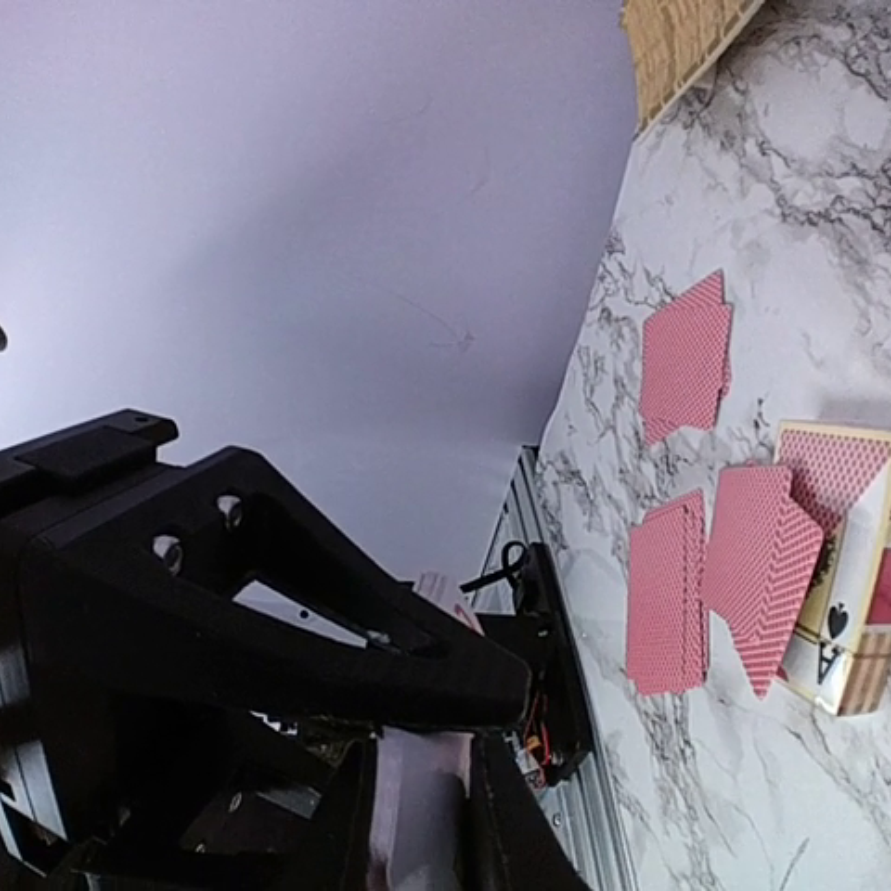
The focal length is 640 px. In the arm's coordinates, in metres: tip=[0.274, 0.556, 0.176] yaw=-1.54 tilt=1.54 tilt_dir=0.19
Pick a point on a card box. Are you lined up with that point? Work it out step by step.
Card box: at (854, 555)
Going straight down, the gripper lands at: (425, 764)
Offset right in the image: about -0.002 m
Offset up in the image: about 0.067 m
Image right, in the arm's axes = (cos(yaw), sin(yaw)) = (cos(-1.54), sin(-1.54)) = (0.031, -1.000)
Image up, in the arm's axes = (-sin(yaw), cos(yaw)) = (1.000, 0.031)
Move = offset right * image right + offset up * image up = -0.002 * (0.031, -1.000) + 0.067 * (1.000, 0.031) = (0.067, 0.004) m
Target = tip + move = (0.274, 0.556) + (0.067, 0.004) = (0.341, 0.560) m
Distance to move = sqrt(0.067^2 + 0.004^2) = 0.067 m
Lined up (within 0.02 m)? 0.067 >= 0.02, so no
